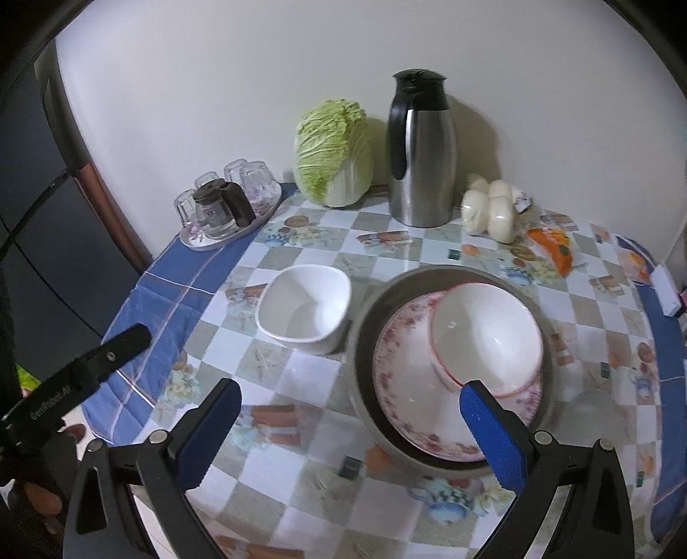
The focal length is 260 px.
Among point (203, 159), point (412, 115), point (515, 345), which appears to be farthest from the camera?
point (203, 159)

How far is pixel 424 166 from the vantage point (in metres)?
0.367

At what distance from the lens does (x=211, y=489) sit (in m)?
0.228

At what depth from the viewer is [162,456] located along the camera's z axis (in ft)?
0.179

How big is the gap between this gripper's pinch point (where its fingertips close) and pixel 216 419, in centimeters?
6.8

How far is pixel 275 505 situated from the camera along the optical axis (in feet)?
0.711

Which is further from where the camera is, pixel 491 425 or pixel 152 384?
pixel 152 384

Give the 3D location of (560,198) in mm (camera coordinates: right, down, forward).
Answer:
(471, -230, 407)

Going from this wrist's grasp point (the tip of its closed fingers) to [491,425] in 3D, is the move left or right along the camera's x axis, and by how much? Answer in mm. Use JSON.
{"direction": "right", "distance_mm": 51}

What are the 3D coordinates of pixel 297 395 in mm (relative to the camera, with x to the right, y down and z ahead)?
(-60, 109, 297)

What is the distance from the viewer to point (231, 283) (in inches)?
16.78

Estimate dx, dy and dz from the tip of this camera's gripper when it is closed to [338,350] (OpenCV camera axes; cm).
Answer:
(-1.3, 2.2, 19.8)

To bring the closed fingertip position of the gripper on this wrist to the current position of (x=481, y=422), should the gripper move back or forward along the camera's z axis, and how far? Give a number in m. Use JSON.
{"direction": "back", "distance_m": 0.044}

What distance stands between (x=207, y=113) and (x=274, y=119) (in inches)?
8.50

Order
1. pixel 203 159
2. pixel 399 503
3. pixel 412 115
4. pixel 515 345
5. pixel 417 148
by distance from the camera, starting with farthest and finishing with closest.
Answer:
pixel 203 159 → pixel 417 148 → pixel 412 115 → pixel 515 345 → pixel 399 503

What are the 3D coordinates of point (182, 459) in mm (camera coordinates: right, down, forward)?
(-51, 48, 59)

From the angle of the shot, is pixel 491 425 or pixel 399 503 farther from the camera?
pixel 399 503

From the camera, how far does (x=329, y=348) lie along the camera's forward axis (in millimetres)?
309

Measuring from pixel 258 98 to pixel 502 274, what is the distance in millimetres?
619

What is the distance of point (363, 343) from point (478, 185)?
0.367 meters

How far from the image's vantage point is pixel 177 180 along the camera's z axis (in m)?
0.705

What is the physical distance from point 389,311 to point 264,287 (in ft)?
0.734

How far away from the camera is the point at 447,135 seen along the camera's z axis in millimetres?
331

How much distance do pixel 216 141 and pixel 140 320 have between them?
500 mm

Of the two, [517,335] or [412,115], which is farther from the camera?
[412,115]

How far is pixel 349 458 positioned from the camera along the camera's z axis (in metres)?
0.246

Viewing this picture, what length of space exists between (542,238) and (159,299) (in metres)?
0.724
